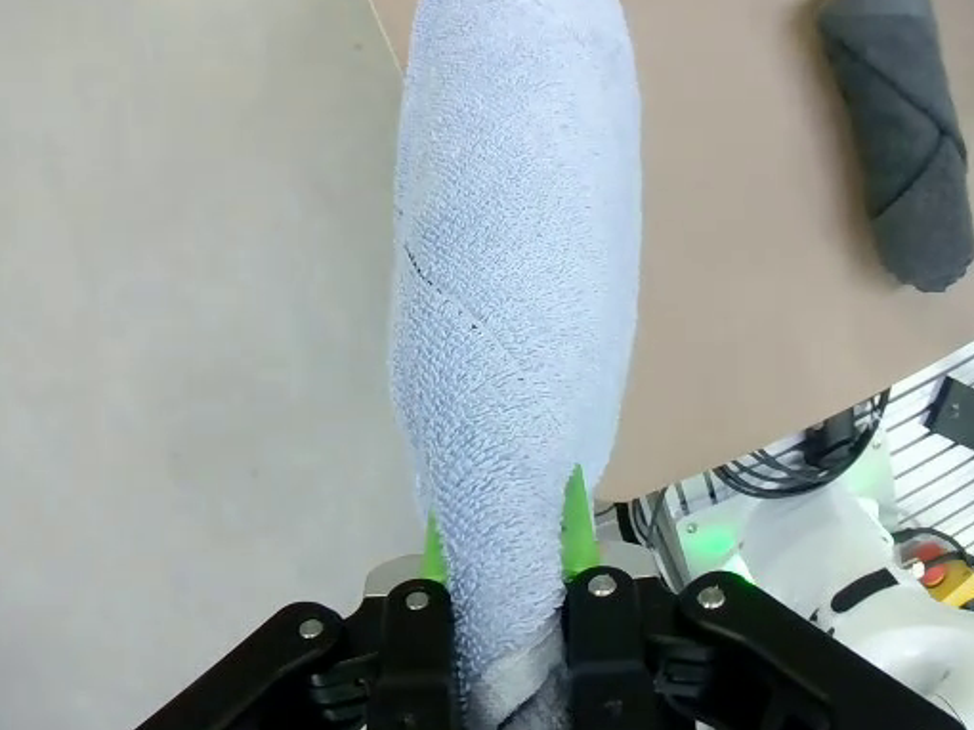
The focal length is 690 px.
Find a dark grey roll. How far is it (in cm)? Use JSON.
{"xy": [902, 127], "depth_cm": 34.7}
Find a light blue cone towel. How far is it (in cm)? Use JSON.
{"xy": [516, 293], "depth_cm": 13.6}
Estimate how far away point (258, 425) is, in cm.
140.8
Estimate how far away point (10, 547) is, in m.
1.56
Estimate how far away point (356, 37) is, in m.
1.24
